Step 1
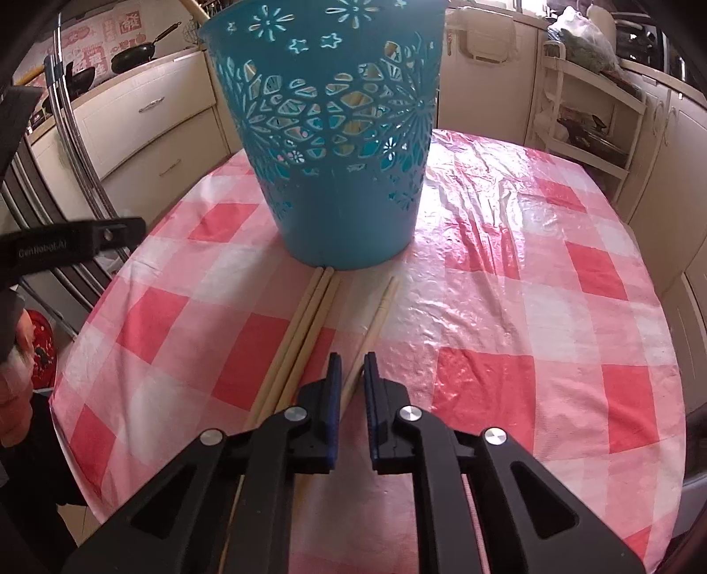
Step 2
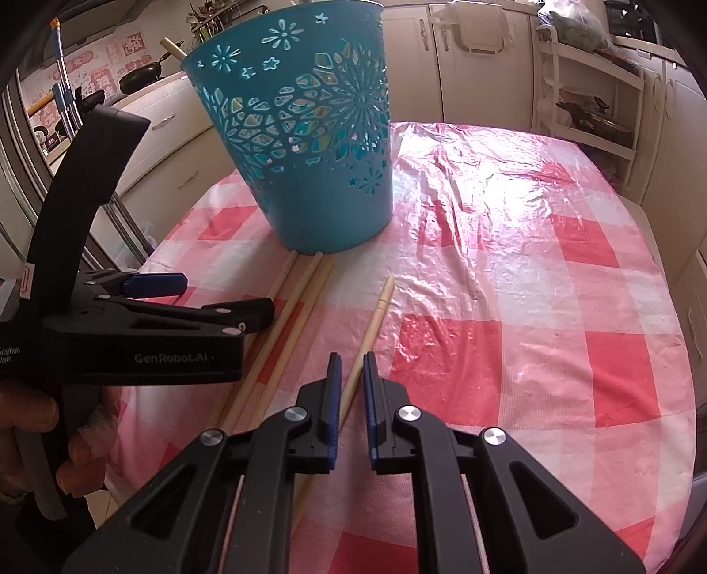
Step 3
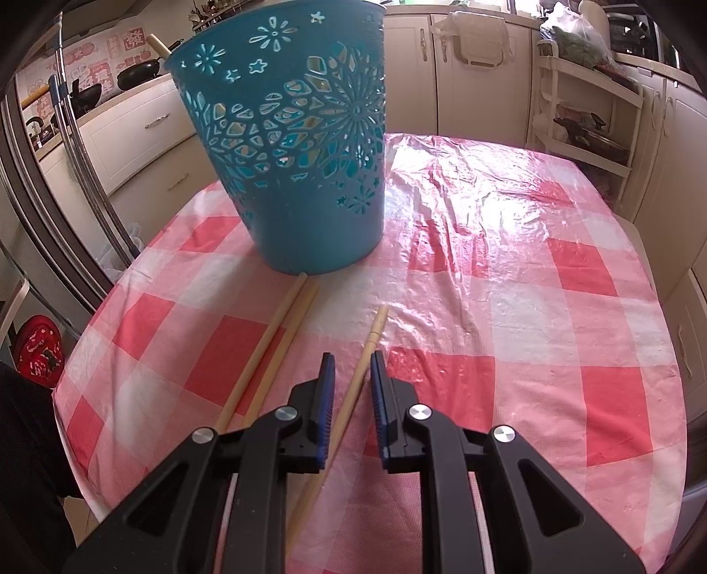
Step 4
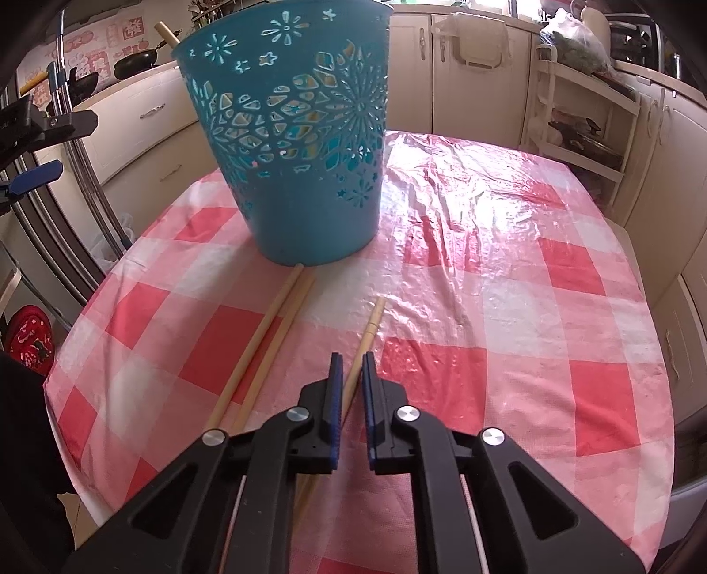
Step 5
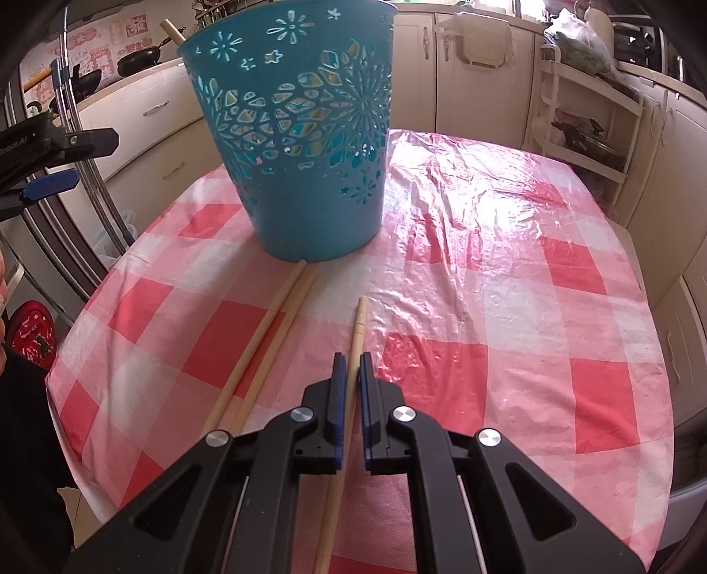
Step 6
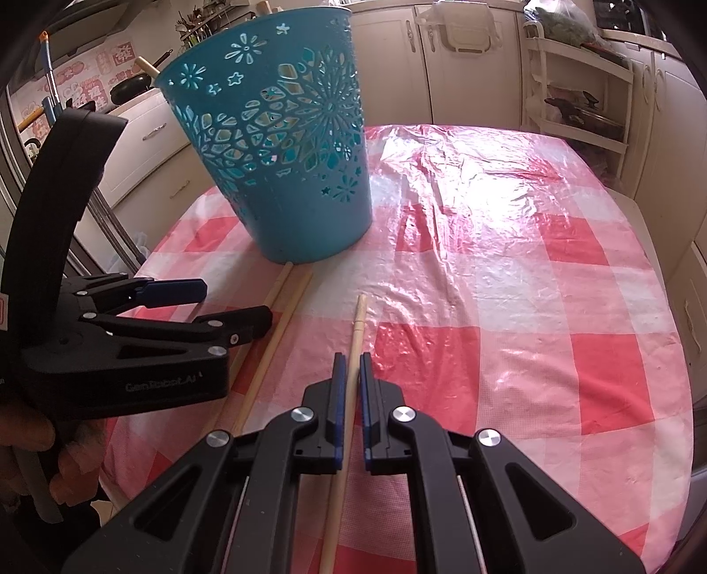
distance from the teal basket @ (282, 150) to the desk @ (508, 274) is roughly 147mm
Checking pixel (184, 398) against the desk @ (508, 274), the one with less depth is pixel (184, 398).
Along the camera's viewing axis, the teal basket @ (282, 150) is 122mm out.
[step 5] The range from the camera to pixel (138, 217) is 884mm.
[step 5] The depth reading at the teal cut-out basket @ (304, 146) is 116mm.
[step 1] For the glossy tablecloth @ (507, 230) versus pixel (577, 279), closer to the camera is pixel (577, 279).
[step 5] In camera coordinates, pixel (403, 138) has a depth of 325mm.
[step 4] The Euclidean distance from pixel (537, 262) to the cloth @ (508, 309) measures 58mm.
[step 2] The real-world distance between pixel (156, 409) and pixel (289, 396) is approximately 99mm.
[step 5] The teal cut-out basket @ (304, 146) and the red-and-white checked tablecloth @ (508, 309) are 144mm apart.
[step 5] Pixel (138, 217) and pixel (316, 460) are 1305mm apart.
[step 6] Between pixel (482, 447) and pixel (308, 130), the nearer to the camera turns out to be pixel (482, 447).
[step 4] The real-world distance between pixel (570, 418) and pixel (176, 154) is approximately 1496mm.
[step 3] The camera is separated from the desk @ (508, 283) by 152mm.
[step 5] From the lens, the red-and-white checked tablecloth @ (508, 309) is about 144mm away.
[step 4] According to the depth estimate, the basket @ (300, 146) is 114mm from the camera.
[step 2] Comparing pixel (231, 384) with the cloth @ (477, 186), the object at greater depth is the cloth @ (477, 186).
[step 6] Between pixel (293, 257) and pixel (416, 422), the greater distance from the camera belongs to pixel (293, 257).
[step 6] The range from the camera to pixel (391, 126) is 346mm.
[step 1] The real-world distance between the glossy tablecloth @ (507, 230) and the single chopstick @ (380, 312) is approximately 128mm.
